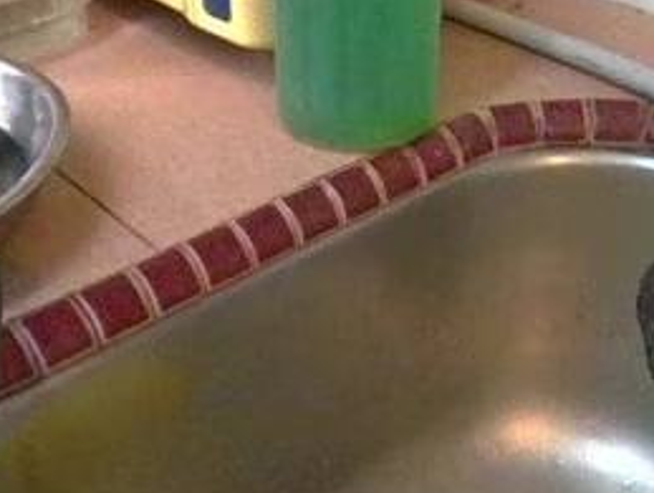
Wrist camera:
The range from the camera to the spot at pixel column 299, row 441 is 366 mm.
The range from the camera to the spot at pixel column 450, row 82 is 405 mm.
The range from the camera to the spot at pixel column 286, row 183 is 351 mm.
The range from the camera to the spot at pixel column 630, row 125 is 379 mm.
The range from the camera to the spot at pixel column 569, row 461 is 420 mm.
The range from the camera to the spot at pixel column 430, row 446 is 409 mm.
